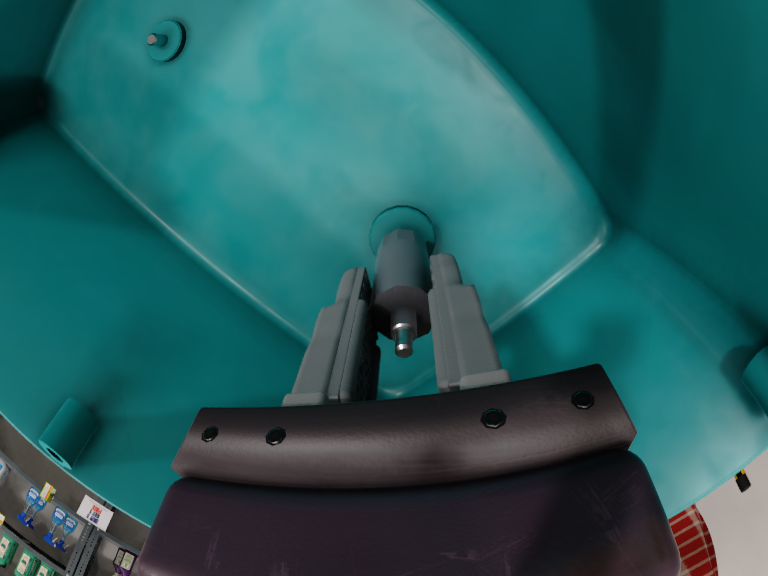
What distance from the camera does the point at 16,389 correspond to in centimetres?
8.5

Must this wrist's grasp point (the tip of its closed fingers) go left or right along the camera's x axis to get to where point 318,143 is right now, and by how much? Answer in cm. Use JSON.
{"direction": "left", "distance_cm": 4.5}

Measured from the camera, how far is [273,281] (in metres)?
0.23

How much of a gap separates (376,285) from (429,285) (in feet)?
0.07

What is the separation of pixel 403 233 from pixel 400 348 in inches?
3.07

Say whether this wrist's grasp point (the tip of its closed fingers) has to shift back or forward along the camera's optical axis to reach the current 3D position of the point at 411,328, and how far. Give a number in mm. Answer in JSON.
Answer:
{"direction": "back", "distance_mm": 30}

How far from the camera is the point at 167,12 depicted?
0.13 metres

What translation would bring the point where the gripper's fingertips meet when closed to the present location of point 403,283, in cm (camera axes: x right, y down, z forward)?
(-0.1, -0.2, -2.2)

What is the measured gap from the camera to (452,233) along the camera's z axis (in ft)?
0.67

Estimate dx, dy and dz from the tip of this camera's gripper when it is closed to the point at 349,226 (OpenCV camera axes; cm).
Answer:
(-3.0, -3.7, 5.0)

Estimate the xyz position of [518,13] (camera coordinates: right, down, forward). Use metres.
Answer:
(0.049, -0.101, 0.090)

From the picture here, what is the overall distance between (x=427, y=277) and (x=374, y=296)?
0.03m

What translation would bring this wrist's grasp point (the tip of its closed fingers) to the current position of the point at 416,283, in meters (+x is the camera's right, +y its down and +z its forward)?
(0.004, -0.002, -0.021)

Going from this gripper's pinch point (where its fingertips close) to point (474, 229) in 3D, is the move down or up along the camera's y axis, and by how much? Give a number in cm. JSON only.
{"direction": "up", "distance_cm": 3.5}

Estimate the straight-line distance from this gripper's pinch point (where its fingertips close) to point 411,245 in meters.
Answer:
0.02

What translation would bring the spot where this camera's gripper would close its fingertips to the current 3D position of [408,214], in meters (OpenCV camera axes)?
(0.005, -0.042, 0.038)

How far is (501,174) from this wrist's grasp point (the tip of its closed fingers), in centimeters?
9.3

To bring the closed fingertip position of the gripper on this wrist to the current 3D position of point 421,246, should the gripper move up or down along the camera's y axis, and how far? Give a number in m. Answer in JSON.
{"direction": "up", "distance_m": 0.021}

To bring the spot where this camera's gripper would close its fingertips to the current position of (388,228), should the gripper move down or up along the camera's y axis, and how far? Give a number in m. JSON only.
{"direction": "up", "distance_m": 0.035}

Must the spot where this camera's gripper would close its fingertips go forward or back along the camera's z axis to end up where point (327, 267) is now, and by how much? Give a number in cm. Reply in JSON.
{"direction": "forward", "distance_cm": 6.5}
